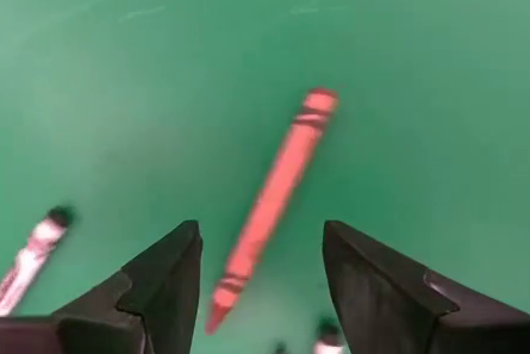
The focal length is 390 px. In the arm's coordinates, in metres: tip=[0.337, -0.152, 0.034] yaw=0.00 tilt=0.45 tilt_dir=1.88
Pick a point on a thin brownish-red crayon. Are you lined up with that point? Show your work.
Thin brownish-red crayon: pixel (272, 198)
Where the gripper would land: (266, 232)
Error right in the picture ≈ 0.002 m
Error up in the picture ≈ 0.012 m
Picture right, in the arm's axes = (cos(yaw), sin(yaw)) = (cos(0.00), sin(0.00)) = (1.000, 0.000)
Picture up, in the arm's axes = (-sin(yaw), cos(yaw)) = (0.000, 1.000)
Move = error right · picture right + error up · picture up = 0.002 · (1.000, 0.000) + 0.012 · (0.000, 1.000) = (0.002, 0.012) m
Goal = tip + move = (0.337, -0.152) + (0.002, 0.012) = (0.339, -0.140) m
Distance to move = √(0.002² + 0.012²) = 0.012 m
Lined up (within 0.02 m)? 0.012 < 0.02, so yes
